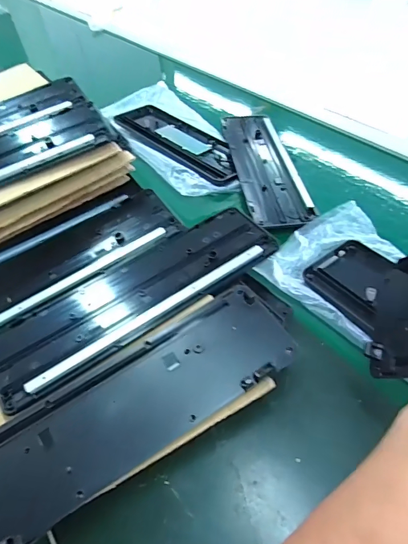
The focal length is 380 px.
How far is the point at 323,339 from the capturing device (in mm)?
452

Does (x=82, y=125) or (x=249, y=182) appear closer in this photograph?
(x=82, y=125)

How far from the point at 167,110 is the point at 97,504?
789 mm

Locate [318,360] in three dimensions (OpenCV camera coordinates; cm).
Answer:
(13.1, 10.1, 43.8)

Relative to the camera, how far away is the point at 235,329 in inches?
15.78

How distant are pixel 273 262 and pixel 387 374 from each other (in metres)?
0.223

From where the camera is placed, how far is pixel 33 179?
492 mm

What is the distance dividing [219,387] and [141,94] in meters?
0.787

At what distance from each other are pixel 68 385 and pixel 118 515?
0.129m

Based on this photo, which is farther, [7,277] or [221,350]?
[7,277]

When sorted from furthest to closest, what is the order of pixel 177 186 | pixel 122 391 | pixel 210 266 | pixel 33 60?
1. pixel 33 60
2. pixel 177 186
3. pixel 210 266
4. pixel 122 391

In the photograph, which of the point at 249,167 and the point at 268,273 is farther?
the point at 249,167

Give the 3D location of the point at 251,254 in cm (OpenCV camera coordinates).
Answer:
(5.7, -2.1, 46.6)

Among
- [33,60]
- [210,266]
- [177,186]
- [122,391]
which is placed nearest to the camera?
[122,391]

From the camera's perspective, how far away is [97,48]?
1.718m

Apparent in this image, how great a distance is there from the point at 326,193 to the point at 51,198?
0.440 m

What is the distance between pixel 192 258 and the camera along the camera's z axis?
0.479m

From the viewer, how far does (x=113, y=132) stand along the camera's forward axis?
1.726ft

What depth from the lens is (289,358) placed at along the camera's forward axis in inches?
14.91

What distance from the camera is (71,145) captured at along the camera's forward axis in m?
0.502

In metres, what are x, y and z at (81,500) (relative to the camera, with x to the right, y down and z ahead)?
(-0.102, 0.191, 0.320)

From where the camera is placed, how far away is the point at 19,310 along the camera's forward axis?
0.457m

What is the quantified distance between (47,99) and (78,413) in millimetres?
499
